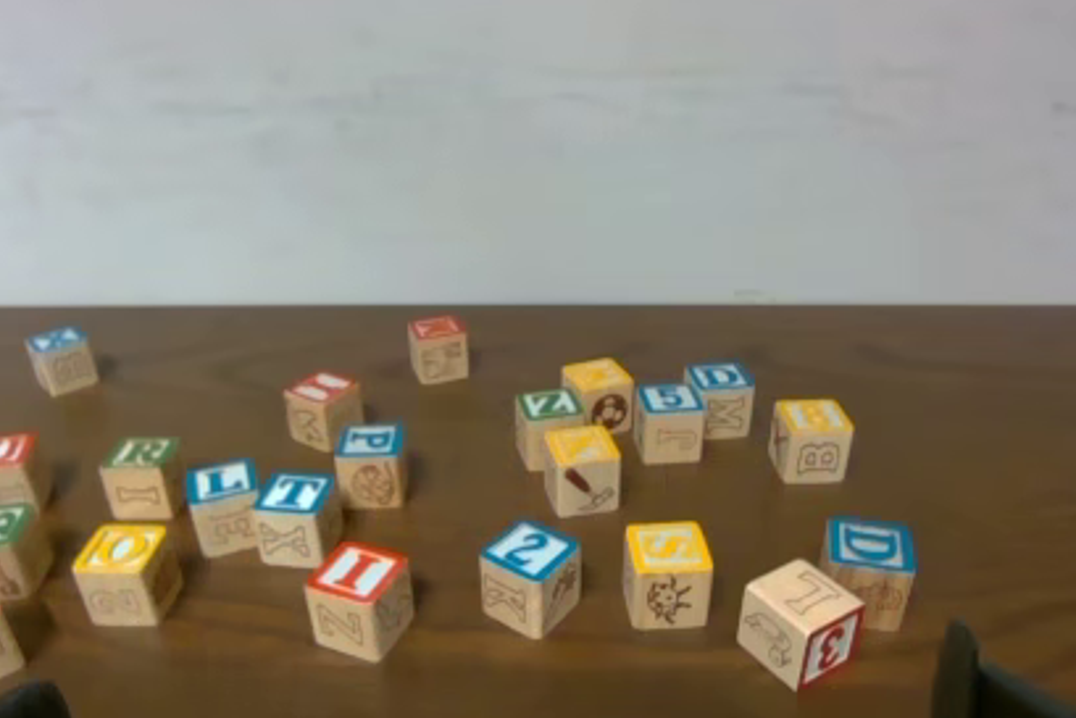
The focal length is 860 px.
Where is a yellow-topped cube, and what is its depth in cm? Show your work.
Location: (666, 577)
Opposite edges: (668, 522), (668, 629)
Apparent size = 629 - 522 = 107 px
Physical size ≈ 4.2 cm
Distance = focal length × physical size / apparent size = 860 × 4.2 / 107 = 33.8 cm
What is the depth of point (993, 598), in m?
0.343
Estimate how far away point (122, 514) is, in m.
0.407
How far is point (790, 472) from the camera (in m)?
0.413
